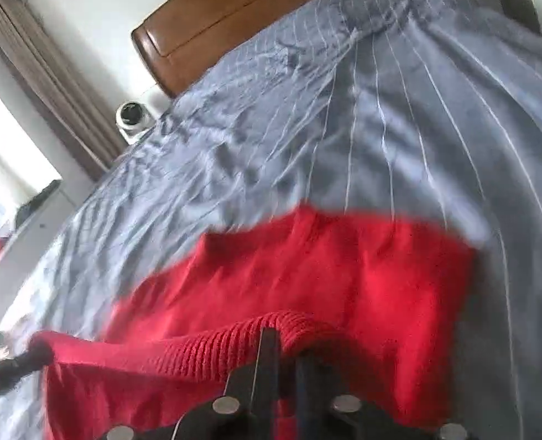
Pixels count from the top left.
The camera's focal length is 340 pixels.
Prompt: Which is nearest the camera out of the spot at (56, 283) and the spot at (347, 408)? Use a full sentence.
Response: Depth-wise, of the spot at (56, 283) and the spot at (347, 408), the nearer is the spot at (347, 408).

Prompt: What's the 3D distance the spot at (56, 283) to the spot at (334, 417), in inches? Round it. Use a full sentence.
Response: The distance of the spot at (56, 283) from the spot at (334, 417) is about 29 inches.

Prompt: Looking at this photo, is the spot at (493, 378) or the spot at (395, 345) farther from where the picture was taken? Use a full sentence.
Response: Between the spot at (493, 378) and the spot at (395, 345), the object deeper in the scene is the spot at (395, 345).

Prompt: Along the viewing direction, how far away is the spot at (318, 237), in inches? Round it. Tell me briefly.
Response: The depth of the spot at (318, 237) is 12 inches.

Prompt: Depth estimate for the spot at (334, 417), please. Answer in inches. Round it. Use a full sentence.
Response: From where the picture was taken, the spot at (334, 417) is about 3 inches away.

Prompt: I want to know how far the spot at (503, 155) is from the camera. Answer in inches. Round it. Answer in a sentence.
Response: The distance from the camera to the spot at (503, 155) comes out to 10 inches.

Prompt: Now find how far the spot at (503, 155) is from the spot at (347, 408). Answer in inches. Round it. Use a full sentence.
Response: A string stretched from the spot at (347, 408) to the spot at (503, 155) would measure 11 inches.

